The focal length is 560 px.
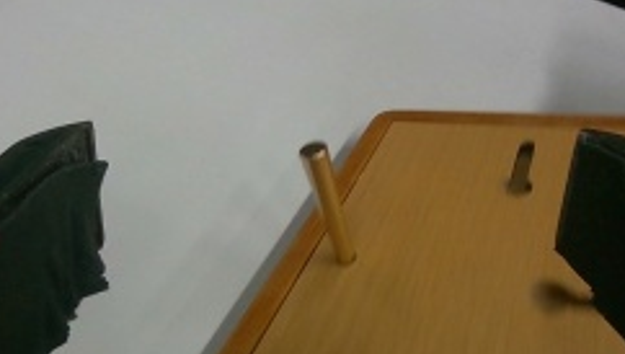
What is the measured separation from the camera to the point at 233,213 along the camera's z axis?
0.208 meters

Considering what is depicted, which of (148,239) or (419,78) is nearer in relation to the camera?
(148,239)

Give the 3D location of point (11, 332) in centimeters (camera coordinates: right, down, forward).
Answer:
(-3.7, 1.9, 6.7)

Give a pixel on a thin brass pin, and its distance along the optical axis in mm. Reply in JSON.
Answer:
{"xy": [326, 205], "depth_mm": 168}

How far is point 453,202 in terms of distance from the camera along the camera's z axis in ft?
0.655

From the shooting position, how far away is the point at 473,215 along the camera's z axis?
0.194 meters

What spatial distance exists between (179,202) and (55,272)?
0.129 metres

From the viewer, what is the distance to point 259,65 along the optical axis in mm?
268

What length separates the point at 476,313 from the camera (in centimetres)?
16.5

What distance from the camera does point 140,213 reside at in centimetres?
19.8

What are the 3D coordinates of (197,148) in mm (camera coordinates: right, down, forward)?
(-47, -12, 224)

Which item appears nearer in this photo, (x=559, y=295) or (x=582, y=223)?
(x=582, y=223)

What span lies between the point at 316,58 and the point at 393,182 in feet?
0.327

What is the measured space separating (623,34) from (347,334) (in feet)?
1.054

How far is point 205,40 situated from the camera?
0.271 m

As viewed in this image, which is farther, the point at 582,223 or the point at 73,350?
the point at 73,350

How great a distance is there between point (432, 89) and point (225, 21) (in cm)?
11.2

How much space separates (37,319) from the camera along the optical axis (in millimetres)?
73
